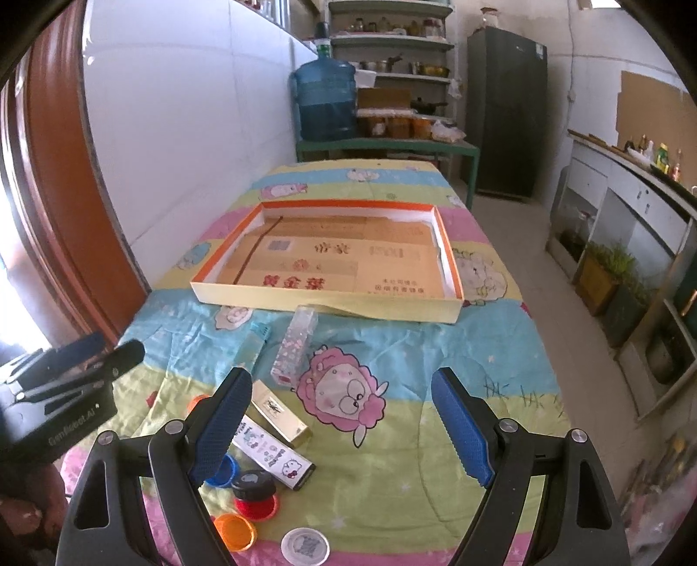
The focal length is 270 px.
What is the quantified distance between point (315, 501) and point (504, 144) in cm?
233.2

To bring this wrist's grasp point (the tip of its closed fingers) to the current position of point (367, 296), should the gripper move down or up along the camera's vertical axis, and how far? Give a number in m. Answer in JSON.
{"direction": "up", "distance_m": 0.038}

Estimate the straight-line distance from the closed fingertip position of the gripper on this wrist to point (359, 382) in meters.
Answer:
0.10

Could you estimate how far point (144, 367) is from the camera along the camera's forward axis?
22.7cm

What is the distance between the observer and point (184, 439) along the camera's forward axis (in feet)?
0.20

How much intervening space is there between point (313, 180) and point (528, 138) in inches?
80.01

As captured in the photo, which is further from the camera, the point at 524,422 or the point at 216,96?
the point at 216,96

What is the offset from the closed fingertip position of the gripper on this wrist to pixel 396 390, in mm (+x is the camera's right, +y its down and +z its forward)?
(42, 40, 80)

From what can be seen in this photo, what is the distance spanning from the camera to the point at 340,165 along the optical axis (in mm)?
714

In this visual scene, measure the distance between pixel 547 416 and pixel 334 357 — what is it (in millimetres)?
207

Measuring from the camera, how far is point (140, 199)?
0.29 metres

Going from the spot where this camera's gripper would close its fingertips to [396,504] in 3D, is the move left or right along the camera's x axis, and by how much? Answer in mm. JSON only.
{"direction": "right", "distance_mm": 35}

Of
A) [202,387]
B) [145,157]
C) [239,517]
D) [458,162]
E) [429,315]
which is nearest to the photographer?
[239,517]

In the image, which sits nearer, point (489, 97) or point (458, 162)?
point (489, 97)

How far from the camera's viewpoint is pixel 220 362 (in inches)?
9.29

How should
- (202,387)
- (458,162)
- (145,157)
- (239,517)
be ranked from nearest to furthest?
(239,517) → (202,387) → (145,157) → (458,162)

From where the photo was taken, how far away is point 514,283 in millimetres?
301

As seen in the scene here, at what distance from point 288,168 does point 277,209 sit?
1.246ft

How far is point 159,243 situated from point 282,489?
38.4cm

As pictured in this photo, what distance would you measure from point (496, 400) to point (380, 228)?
0.967ft

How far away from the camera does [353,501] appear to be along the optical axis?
5.69 inches

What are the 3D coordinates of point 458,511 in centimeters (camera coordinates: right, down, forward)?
(7.9, 14.8, 13.0)

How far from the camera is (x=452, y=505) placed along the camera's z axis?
134mm

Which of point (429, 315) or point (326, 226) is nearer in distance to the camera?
point (429, 315)

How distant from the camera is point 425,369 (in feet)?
0.73

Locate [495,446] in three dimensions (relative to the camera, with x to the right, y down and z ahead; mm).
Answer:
(45, 45, 62)

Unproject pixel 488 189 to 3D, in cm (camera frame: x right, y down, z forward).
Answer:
(118.8, -89.1, 185.7)
